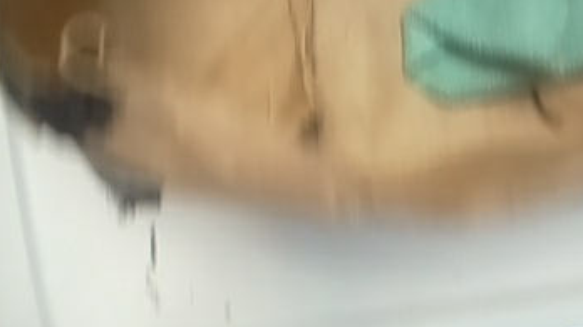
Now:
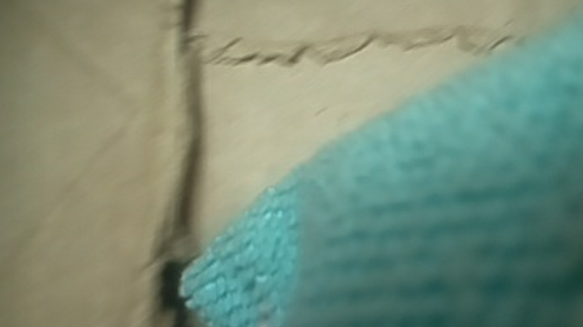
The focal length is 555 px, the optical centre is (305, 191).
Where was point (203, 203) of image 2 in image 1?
[317, 34]
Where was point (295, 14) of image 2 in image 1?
out of view
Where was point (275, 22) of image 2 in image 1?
out of view
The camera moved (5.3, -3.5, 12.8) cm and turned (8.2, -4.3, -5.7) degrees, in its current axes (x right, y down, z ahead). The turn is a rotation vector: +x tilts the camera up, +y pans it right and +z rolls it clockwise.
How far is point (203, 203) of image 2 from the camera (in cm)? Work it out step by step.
Same point in image 1: (317, 34)
Lens distortion: small
Without the rotation = (317, 34) rotated by (-8.2, 4.3, 5.7) degrees = (369, 120)
Parallax in x = 369 - 203 = 166 px
Pixels from centre = 369 - 305 = 64 px
Depth = (focal length * move right - pixels from centre * move ahead) / parallax = (555 * 5.3 - 64 * 12.8) / 166 = (2941.5 - 819.2) / 166 = 2122.3 / 166 = 12.8 cm
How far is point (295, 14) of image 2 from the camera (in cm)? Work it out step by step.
Same point in image 1: out of view, so can't triangulate
Depth ~ 12.9 cm
